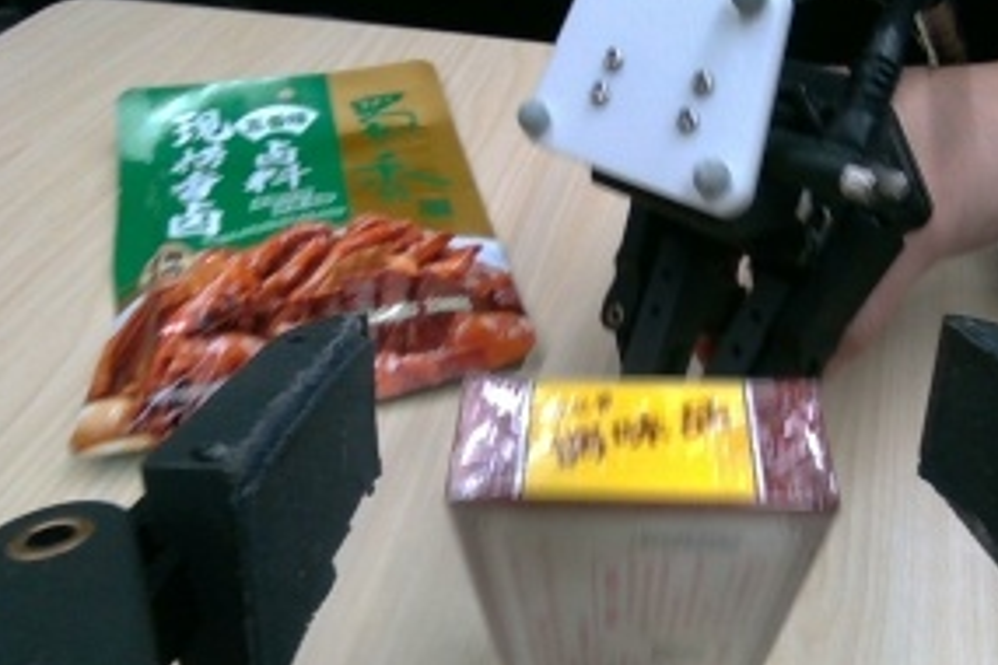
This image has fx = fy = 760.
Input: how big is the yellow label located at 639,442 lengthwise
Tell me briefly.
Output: close to 0.037 metres
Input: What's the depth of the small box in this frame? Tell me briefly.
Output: 0.121 metres from the camera.
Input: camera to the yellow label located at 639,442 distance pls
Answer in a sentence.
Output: Its depth is about 0.127 metres.
